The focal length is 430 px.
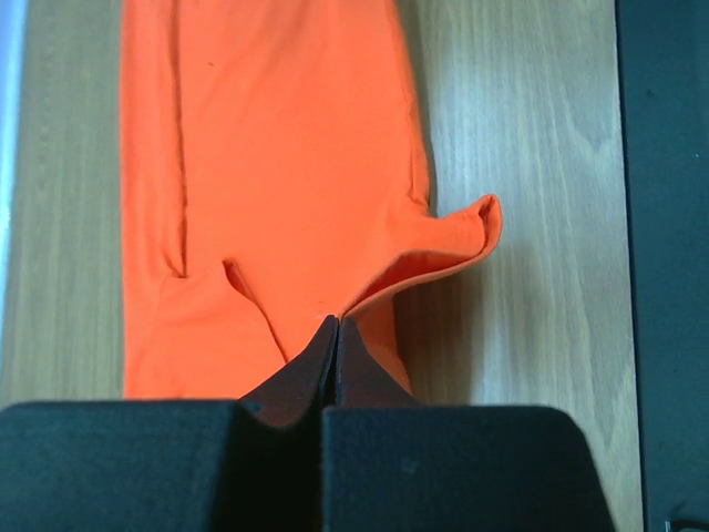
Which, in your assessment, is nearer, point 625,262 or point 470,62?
point 625,262

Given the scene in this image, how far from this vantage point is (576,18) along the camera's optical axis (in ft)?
0.974

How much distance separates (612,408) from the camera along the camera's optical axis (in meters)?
0.268

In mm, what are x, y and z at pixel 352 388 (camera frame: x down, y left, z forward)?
(23, 1, 85)

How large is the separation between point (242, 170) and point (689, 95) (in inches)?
13.45

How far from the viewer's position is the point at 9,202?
0.580 metres

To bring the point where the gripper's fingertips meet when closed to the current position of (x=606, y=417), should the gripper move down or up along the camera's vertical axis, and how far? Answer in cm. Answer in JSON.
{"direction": "down", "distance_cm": 7.5}

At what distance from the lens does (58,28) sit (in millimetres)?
567

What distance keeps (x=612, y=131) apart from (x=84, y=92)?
1.893ft

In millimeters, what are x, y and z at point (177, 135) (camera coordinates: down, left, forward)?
(-139, 184, 440)

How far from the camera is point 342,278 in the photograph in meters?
0.346

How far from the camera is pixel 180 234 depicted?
16.70 inches

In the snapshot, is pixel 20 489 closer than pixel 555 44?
Yes

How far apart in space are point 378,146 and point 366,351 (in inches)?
10.45

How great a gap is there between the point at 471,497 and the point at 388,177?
0.323m

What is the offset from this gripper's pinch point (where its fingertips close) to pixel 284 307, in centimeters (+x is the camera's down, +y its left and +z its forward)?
(1.4, 5.6, 21.7)

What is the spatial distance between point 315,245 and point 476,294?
136mm

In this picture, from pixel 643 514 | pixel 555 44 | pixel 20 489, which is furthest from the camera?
pixel 555 44

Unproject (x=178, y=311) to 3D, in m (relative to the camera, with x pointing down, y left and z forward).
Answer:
(0.038, 0.170, 0.412)

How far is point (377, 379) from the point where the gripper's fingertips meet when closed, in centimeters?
6.1

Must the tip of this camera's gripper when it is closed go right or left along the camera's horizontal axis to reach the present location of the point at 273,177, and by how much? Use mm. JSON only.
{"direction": "left", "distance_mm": 70}

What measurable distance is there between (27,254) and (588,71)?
2.121ft

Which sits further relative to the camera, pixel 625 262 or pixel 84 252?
pixel 84 252

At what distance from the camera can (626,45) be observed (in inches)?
11.09

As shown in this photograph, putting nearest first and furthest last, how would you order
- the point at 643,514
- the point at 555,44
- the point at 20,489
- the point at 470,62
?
the point at 20,489 < the point at 643,514 < the point at 555,44 < the point at 470,62

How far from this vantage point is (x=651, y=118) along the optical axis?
0.272 meters

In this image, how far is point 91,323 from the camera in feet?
1.590
